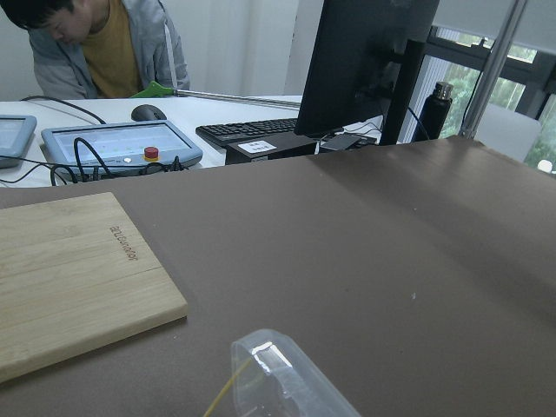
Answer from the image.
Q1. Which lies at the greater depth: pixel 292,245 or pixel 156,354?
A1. Pixel 292,245

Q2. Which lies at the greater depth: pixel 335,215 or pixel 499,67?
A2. Pixel 499,67

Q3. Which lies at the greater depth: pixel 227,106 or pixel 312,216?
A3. Pixel 227,106

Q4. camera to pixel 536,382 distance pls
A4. 41.2 cm

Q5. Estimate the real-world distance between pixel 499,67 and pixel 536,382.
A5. 87.7 cm

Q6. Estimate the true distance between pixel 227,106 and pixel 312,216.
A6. 84.5 cm

